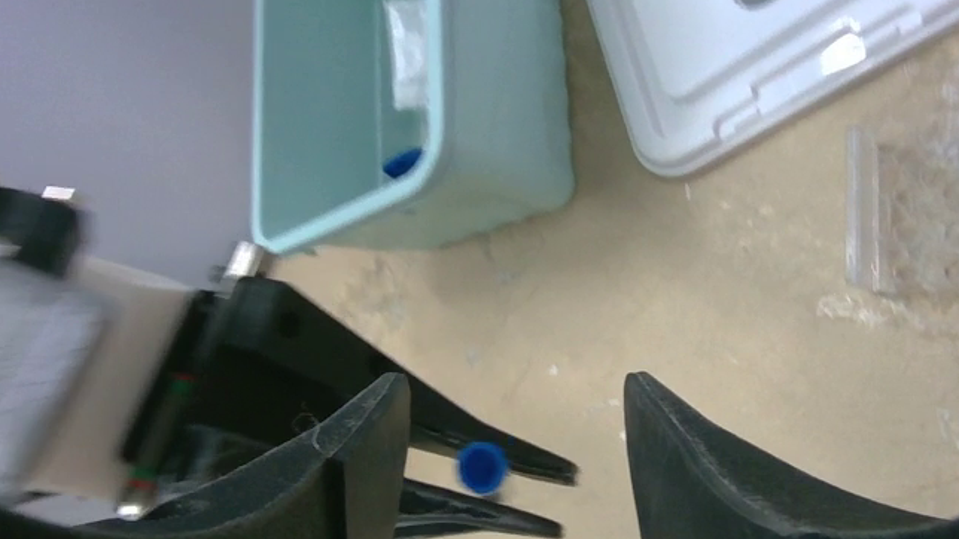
To move the white lid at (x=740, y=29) off the picture by the shortest route, should it be slid right or left?
Answer: Right
Tapping the white lid on its left edge sends it which way, away from the centre or toward the centre of the image?
Answer: Away from the centre
